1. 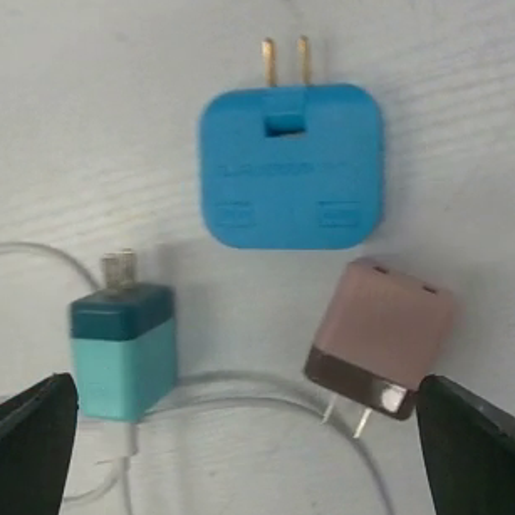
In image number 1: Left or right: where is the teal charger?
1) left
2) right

1) left

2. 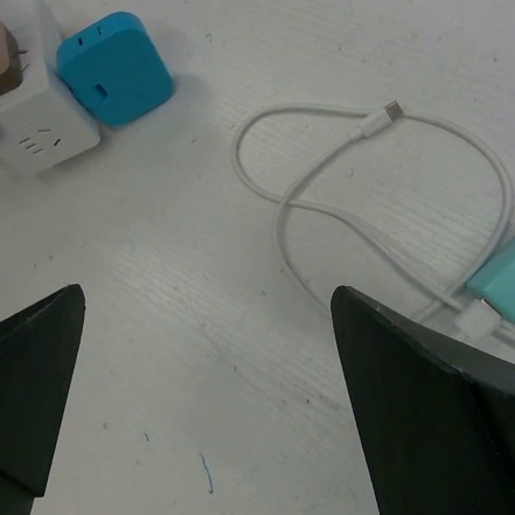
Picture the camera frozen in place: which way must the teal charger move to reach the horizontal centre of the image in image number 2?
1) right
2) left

1) right

